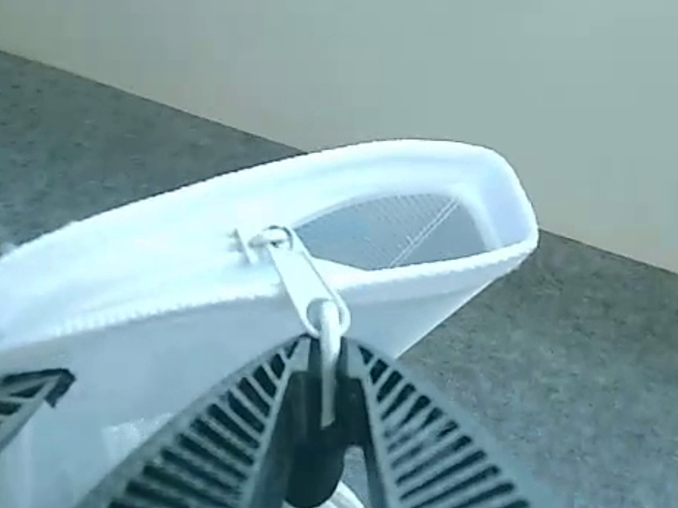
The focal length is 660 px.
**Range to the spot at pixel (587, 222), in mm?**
Around 478 millimetres

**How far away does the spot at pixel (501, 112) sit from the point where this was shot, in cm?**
Around 45.3 centimetres

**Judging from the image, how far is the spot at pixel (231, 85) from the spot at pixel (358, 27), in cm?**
Around 11.6 centimetres

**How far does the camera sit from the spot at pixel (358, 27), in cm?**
Around 44.8 centimetres

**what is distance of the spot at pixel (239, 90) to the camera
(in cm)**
Around 50.8 centimetres

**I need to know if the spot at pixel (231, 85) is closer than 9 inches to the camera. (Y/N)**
N

